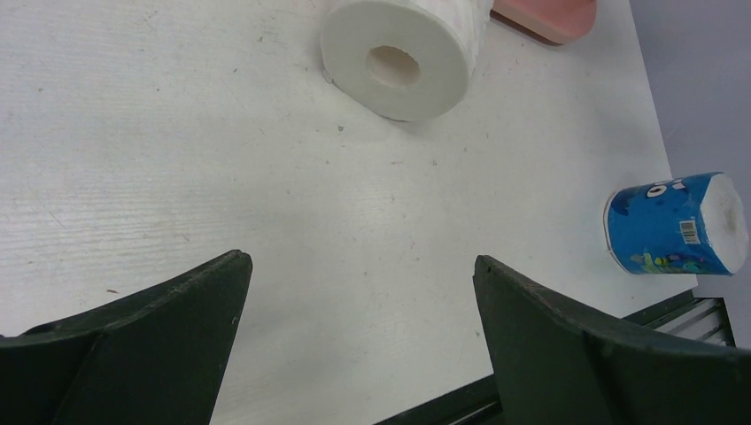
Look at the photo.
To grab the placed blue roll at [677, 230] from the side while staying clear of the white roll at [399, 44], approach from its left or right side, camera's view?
right
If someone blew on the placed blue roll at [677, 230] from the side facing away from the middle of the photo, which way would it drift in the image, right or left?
left
